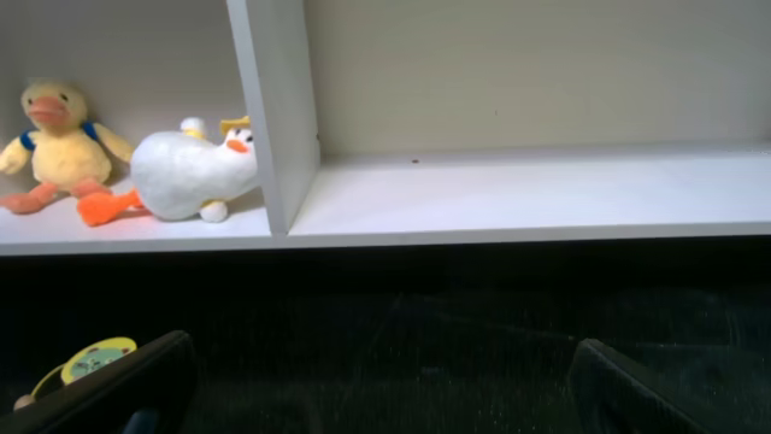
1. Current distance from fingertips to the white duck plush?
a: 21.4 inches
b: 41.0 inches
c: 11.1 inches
c: 11.1 inches
